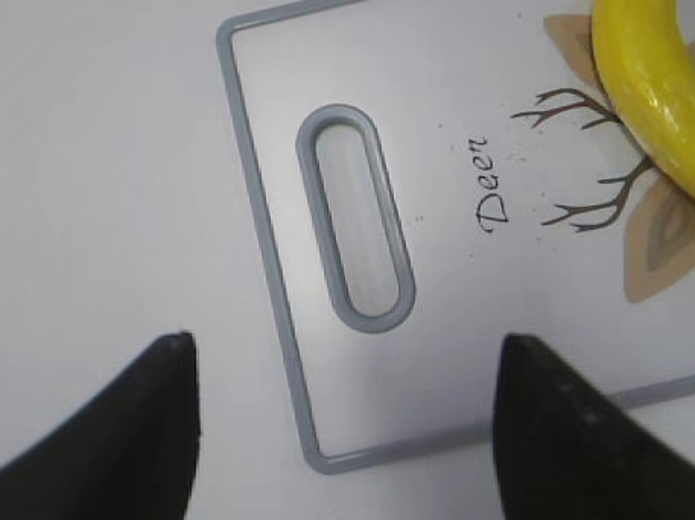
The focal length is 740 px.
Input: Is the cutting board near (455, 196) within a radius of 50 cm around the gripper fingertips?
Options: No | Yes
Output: Yes
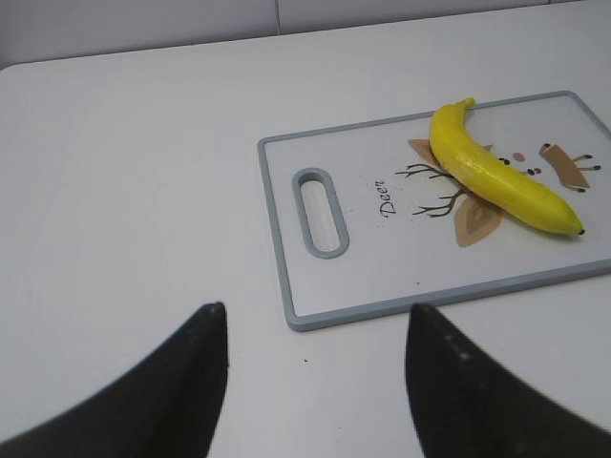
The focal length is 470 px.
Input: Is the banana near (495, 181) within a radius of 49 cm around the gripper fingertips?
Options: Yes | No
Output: Yes
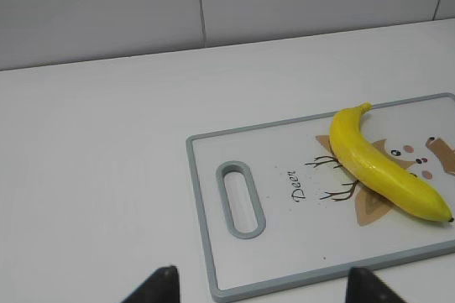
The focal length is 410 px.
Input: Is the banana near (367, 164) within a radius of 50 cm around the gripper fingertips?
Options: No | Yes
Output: Yes
